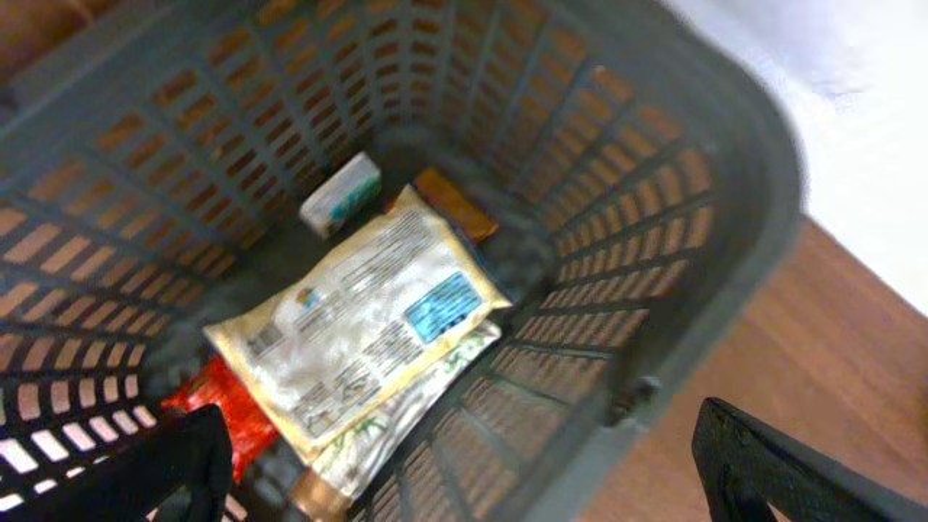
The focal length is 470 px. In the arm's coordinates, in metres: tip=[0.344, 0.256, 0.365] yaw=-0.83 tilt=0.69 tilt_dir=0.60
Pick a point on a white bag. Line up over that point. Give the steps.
White bag: at (363, 341)
Going straight down, the gripper lands at: (423, 383)
Error right in the image ~ -0.050 m
Error up in the image ~ 0.033 m
Image right, in the arm's axes = (cos(yaw), sin(yaw)) = (cos(-0.83), sin(-0.83)) = (0.675, -0.738)
Image up, in the arm's axes = (-sin(yaw), cos(yaw)) = (0.738, 0.675)
Move = error right * image right + error up * image up = -0.050 * (0.675, -0.738) + 0.033 * (0.738, 0.675) = (-0.009, 0.059) m
Goal = tip + move = (0.344, 0.256) + (-0.009, 0.059) = (0.335, 0.315) m
Distance to move = sqrt((-0.009)**2 + 0.059**2) = 0.060 m
Already lined up (within 0.02 m)? 0.060 >= 0.02, so no
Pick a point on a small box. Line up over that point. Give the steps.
Small box: at (344, 196)
Going straight down, the gripper lands at: (423, 383)
Error right in the image ~ -0.072 m
Error up in the image ~ 0.155 m
Image right, in the arm's axes = (cos(yaw), sin(yaw)) = (cos(-0.83), sin(-0.83)) = (0.675, -0.738)
Image up, in the arm's axes = (-sin(yaw), cos(yaw)) = (0.738, 0.675)
Move = error right * image right + error up * image up = -0.072 * (0.675, -0.738) + 0.155 * (0.738, 0.675) = (0.066, 0.158) m
Goal = tip + move = (0.344, 0.256) + (0.066, 0.158) = (0.410, 0.414) m
Distance to move = sqrt(0.066**2 + 0.158**2) = 0.171 m
Already lined up (within 0.02 m)? 0.171 >= 0.02, so no
